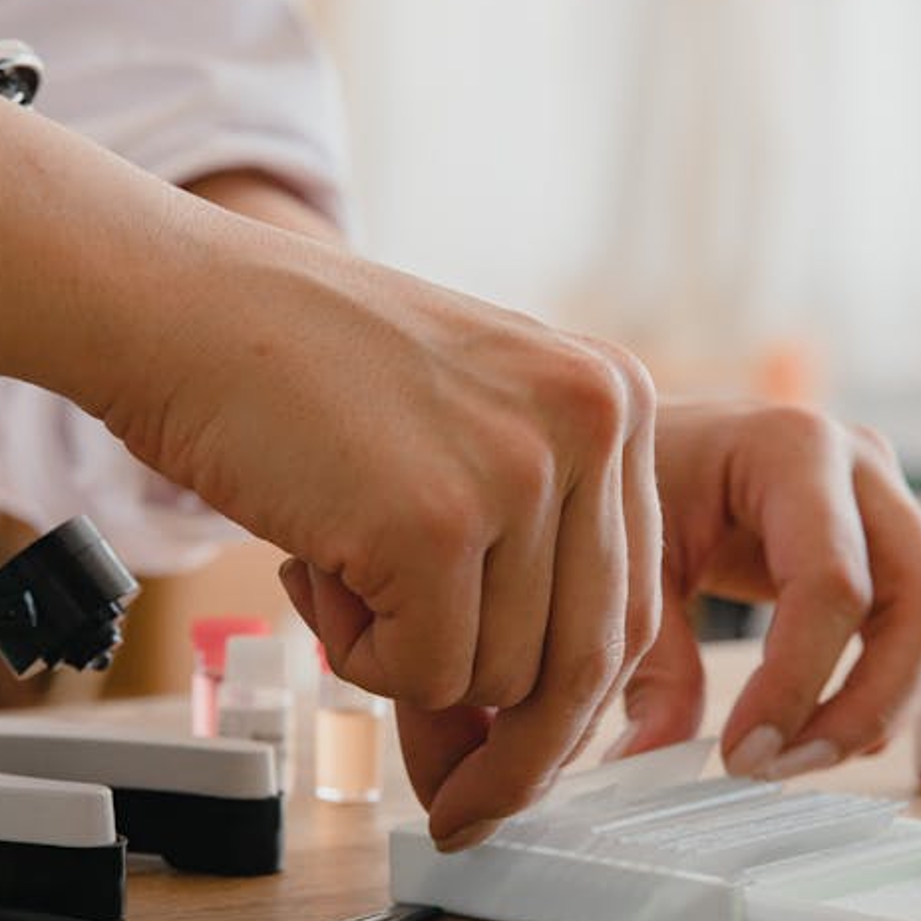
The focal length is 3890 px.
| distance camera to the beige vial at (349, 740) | 36.0 in. |
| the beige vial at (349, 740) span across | 0.6 in. |
